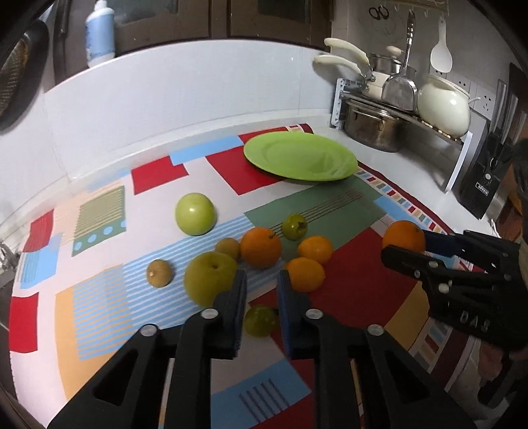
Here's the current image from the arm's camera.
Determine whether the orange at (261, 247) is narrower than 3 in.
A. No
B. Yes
B

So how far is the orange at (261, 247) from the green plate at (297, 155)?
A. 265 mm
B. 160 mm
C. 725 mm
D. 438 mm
A

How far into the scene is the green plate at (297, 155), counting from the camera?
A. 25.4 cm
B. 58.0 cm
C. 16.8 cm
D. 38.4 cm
D

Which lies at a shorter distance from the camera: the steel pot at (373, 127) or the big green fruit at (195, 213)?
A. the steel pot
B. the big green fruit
B

